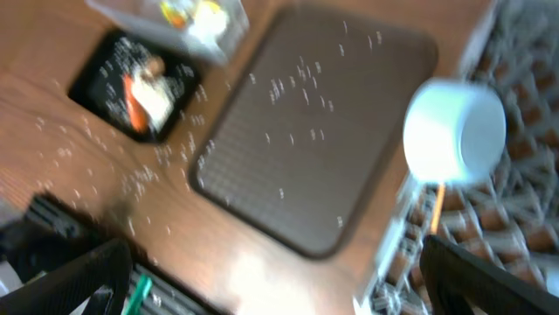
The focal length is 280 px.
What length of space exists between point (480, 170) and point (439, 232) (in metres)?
0.13

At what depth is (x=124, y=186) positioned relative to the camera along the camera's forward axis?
0.55 m

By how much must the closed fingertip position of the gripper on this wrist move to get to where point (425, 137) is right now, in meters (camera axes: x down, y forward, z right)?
(-0.053, 0.188, 0.150)

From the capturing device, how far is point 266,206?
1.520 ft

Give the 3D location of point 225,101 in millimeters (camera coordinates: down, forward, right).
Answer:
(-101, 533, -96)

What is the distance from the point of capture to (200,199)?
499 mm

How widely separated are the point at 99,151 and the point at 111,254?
60.3 cm

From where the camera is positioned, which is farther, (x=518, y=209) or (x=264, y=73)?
(x=264, y=73)

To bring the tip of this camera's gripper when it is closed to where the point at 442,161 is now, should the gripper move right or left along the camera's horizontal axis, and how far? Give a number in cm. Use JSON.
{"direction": "right", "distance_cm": 16.5}

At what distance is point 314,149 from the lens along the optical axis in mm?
466

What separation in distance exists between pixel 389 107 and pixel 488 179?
0.17 m

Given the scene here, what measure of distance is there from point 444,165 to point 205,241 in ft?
1.23

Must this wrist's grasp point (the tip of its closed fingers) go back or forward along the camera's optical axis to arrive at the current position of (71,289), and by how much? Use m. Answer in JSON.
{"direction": "back", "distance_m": 0.027}

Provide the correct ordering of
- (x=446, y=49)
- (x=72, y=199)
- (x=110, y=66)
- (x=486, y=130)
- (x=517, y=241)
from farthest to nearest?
(x=110, y=66)
(x=72, y=199)
(x=446, y=49)
(x=517, y=241)
(x=486, y=130)

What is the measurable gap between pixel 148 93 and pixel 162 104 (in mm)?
41

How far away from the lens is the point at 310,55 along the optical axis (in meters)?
0.51

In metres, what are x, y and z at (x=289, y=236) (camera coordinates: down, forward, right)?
(0.125, 0.442, 0.020)

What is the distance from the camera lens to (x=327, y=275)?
41.6 centimetres

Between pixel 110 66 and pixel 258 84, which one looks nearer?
pixel 258 84

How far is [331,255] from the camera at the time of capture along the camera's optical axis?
420 millimetres

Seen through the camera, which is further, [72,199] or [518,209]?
[72,199]

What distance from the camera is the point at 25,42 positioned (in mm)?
744

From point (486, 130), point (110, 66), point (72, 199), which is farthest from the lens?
point (110, 66)

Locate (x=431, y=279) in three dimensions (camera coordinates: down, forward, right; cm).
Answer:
(3.7, 8.5, 4.6)

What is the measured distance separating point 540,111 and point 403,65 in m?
0.19

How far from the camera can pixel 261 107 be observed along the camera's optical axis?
20.05 inches

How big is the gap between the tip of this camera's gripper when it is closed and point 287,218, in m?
0.36
